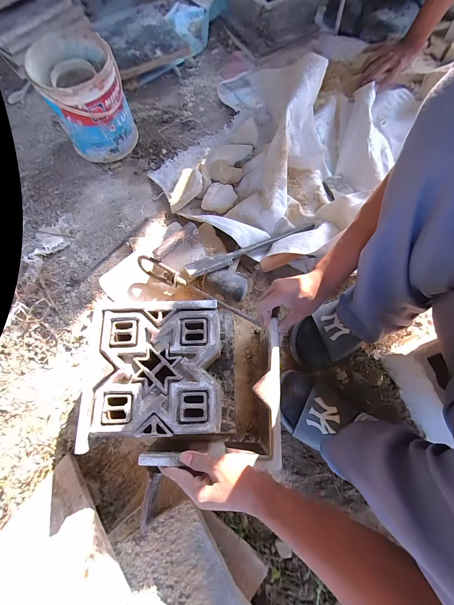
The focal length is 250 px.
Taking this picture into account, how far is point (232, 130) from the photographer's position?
680mm

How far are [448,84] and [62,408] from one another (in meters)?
0.68

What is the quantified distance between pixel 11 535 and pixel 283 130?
923mm

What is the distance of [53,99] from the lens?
0.52 m

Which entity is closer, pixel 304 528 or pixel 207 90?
pixel 304 528

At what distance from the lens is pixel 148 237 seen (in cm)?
61.0

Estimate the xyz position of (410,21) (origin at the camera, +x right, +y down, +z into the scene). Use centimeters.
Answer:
(56.3, -86.6, 77.2)

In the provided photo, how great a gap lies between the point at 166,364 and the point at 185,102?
2.505ft

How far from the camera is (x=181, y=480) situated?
14.24 inches

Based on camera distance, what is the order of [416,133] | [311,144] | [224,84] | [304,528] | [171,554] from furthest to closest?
[224,84] > [311,144] > [171,554] > [304,528] > [416,133]

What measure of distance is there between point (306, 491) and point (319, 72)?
865 millimetres

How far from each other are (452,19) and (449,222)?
1.13m

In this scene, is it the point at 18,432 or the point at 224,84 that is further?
the point at 224,84

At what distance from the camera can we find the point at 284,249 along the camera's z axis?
0.51m

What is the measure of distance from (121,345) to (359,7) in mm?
1147

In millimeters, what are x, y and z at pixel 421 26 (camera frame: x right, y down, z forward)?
(540, -768, 697)

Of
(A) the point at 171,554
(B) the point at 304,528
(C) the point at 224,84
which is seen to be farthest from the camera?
(C) the point at 224,84

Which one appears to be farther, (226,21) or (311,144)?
(226,21)

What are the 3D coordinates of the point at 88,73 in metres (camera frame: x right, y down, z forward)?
(-0.311, -0.516, 0.565)

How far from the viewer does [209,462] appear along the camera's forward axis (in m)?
0.35

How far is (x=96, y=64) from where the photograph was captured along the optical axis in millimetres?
593

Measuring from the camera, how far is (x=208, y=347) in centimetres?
41.8

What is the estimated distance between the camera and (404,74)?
0.73 m
